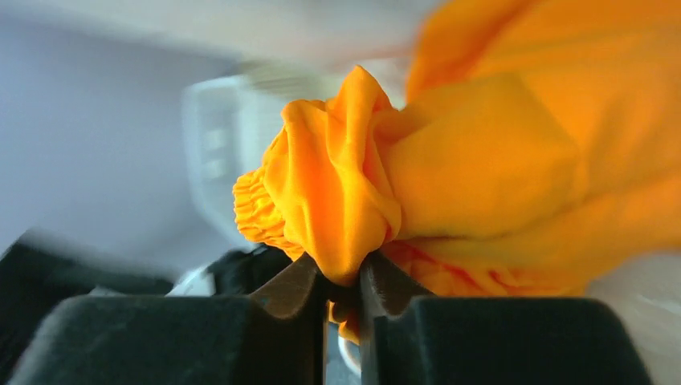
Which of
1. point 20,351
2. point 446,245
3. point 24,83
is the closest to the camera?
point 446,245

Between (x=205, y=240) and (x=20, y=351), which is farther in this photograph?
(x=205, y=240)

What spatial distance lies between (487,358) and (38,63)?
2.795ft

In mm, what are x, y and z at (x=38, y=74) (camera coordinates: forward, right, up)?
(619, -555, 222)

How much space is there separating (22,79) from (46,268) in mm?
575

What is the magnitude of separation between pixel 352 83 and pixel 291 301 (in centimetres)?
8.9

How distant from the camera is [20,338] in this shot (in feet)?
0.75

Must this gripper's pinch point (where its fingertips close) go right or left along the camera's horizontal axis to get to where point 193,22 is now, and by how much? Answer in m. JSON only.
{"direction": "left", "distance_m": 0.077}

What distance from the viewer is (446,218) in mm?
141

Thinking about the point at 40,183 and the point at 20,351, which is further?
the point at 40,183

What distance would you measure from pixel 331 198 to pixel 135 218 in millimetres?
789

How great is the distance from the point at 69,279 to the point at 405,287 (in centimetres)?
26.5

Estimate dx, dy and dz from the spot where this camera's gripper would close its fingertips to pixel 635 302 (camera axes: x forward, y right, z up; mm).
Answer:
(90, 203, -58)

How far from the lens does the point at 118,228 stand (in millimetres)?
739

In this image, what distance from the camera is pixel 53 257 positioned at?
247 mm

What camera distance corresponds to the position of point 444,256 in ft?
0.51

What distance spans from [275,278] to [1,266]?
26.0 centimetres

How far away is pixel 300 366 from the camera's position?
0.199 feet

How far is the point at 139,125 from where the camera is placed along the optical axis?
0.72 metres

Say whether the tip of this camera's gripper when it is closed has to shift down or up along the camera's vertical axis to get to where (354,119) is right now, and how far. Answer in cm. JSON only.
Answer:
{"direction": "up", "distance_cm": 4.3}

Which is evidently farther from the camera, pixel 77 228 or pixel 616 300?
pixel 77 228

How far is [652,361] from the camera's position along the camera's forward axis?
0.24 meters

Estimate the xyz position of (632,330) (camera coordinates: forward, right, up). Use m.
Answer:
(0.244, 0.203, -0.094)

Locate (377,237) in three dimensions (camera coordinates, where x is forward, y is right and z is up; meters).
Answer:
(0.110, 0.009, -0.012)

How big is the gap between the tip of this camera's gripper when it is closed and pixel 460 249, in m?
0.05

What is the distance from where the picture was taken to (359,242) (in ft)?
0.35

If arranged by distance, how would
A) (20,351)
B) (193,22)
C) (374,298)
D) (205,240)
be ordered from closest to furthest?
(374,298) < (193,22) < (20,351) < (205,240)
